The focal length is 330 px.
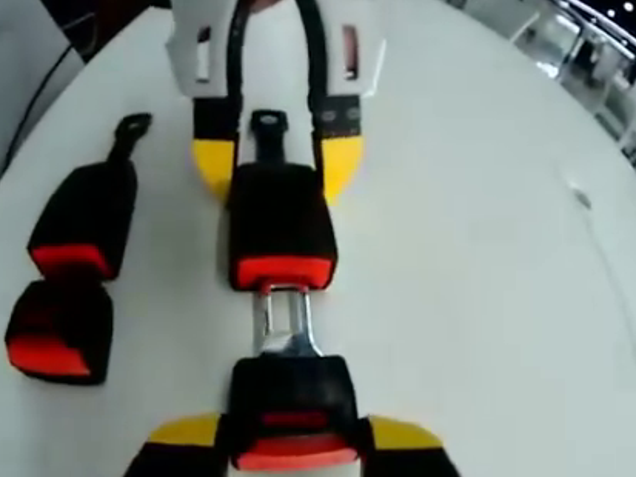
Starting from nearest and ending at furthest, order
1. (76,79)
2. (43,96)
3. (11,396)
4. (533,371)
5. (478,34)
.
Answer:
(11,396) → (533,371) → (43,96) → (76,79) → (478,34)

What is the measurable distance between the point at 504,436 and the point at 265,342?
14.5cm

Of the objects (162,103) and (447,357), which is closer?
(447,357)

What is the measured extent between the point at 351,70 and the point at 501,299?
16.4 cm

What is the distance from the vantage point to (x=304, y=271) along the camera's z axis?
0.148m

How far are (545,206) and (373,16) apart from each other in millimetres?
262

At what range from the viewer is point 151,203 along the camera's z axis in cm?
17.9

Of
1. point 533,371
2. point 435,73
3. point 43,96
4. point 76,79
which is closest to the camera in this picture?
point 533,371

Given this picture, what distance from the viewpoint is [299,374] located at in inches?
4.61

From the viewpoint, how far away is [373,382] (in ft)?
0.472

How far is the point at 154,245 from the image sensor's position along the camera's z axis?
0.534 ft

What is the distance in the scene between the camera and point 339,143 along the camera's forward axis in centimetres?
16.1

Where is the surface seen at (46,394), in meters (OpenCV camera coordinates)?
(-0.129, 0.072, 0.102)

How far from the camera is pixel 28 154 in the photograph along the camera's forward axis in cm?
18.8

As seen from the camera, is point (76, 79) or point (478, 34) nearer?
point (76, 79)

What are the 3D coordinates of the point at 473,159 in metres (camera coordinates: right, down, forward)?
(0.148, -0.078, 0.280)

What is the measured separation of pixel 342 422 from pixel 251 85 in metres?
0.283

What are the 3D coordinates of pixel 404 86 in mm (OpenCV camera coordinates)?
(103, -177, 342)

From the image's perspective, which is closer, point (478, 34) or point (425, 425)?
point (425, 425)

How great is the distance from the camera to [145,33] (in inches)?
14.07

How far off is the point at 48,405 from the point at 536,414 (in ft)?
0.894

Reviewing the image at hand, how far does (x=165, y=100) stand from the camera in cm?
24.7

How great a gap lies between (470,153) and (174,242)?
0.269 m
